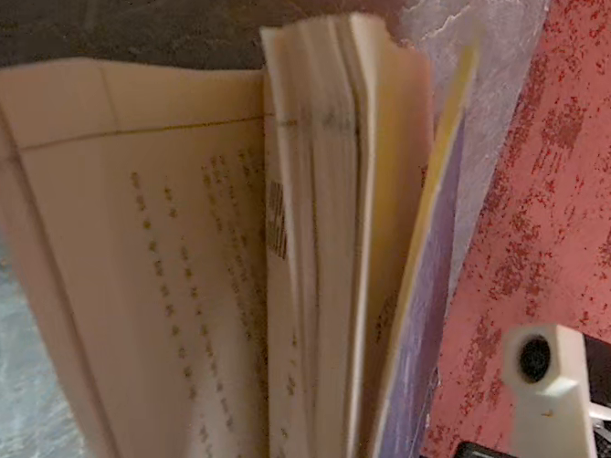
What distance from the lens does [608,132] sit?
51.8 cm

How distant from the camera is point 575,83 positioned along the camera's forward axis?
0.53 meters

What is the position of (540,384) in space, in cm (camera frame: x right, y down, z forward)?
(11.1, 6.9, 28.8)

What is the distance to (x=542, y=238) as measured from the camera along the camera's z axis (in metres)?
0.56

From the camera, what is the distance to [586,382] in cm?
28.2

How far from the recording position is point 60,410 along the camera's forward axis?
0.16m

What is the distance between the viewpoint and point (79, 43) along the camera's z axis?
0.421 ft

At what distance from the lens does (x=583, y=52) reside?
0.52m

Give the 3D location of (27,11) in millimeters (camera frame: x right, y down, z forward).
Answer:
(-52, -38, 117)

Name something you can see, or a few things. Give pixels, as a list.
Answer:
- navy book (317, 241)

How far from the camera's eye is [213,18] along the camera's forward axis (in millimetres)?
160
